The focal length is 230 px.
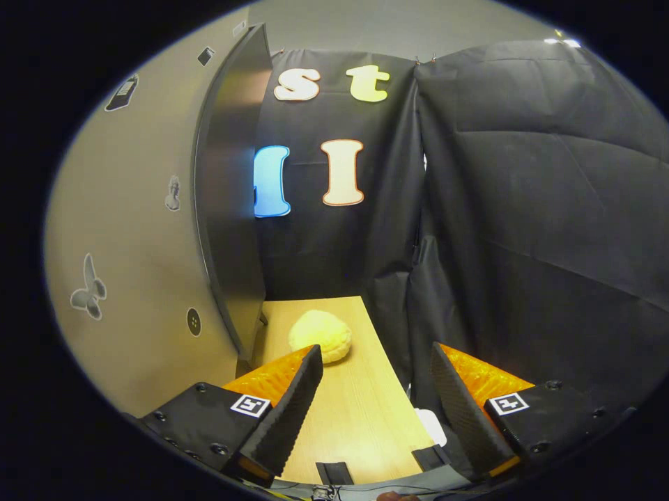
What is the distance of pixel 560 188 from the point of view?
0.941ft

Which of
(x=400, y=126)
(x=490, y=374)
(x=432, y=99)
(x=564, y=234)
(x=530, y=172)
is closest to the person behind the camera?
(x=490, y=374)

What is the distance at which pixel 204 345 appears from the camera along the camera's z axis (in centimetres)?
25.8

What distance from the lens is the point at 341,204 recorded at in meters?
0.875

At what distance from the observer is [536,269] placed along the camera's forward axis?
374 millimetres

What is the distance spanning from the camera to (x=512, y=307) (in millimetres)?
442

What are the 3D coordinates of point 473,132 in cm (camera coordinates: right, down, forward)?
(40.3, -42.5, 49.8)

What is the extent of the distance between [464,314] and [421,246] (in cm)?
34.1

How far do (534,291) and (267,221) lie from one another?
2.948ft

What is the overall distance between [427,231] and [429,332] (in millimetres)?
457

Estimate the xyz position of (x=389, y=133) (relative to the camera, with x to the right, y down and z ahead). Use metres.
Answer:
(0.211, -0.573, 0.813)

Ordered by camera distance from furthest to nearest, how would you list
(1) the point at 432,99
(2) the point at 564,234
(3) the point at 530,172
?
1. (1) the point at 432,99
2. (3) the point at 530,172
3. (2) the point at 564,234

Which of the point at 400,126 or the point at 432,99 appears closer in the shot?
the point at 432,99

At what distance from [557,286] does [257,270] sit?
778 millimetres

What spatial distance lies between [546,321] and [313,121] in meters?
1.087

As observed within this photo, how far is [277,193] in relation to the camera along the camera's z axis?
0.779 m

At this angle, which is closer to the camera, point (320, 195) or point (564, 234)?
point (564, 234)

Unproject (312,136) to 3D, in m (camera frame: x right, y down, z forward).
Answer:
(-0.107, -0.510, 0.777)

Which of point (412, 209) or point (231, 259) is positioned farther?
point (412, 209)

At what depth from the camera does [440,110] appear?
610 millimetres

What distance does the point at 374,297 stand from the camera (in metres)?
0.941

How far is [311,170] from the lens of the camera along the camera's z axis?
816mm

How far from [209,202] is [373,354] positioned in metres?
0.543
